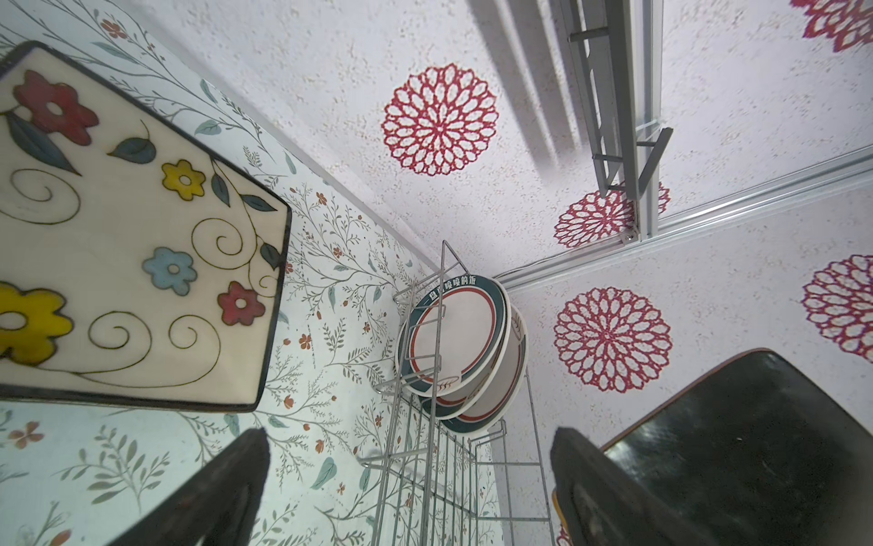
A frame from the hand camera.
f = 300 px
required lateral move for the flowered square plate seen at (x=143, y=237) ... left
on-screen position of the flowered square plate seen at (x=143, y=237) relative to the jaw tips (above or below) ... above
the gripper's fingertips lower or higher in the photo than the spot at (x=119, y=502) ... higher
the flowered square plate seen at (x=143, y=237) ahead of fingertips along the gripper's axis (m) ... 0.16
